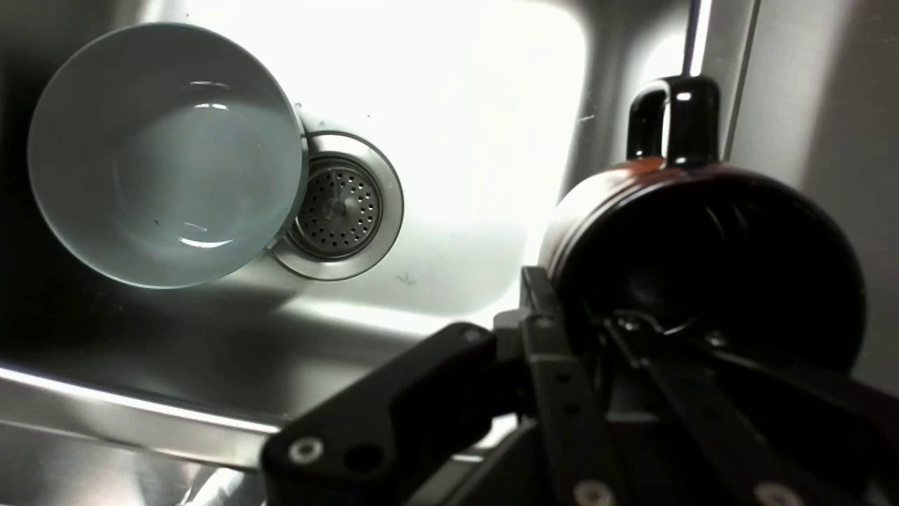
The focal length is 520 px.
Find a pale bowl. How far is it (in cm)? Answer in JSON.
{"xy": [164, 154], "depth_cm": 39.7}
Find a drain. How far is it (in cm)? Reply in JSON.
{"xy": [339, 207], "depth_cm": 39.8}
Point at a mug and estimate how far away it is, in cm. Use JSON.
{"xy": [744, 260], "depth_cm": 17.8}
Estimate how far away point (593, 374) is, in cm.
13.5
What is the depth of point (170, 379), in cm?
31.1
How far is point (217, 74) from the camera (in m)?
0.384
